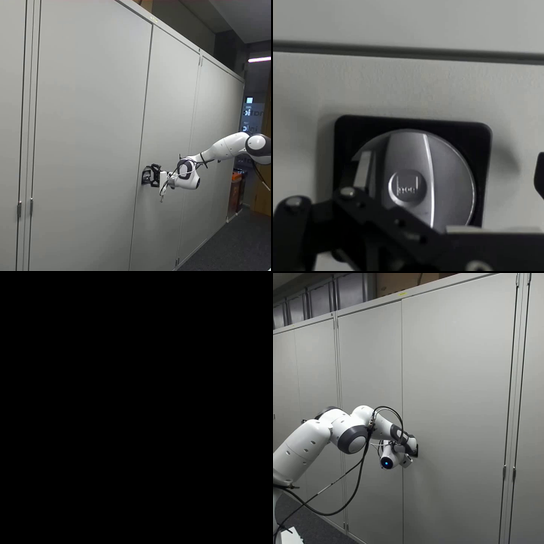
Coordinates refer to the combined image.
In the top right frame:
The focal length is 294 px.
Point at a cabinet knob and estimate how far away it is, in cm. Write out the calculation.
Position in the image: (421, 177)
Opposite edges: (359, 148), (475, 199)
Size in pixels = √((475 - 359)² + (199 - 148)²) = 127 px
True size ≈ 7.0 cm
Distance from the camera = focal length × true size / size in pixels = 294 × 7.0 / 127 = 16.2 cm
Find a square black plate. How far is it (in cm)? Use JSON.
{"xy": [478, 136], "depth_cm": 16.0}
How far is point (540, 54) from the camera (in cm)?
16.3
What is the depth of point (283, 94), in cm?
16.7
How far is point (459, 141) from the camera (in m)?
0.160
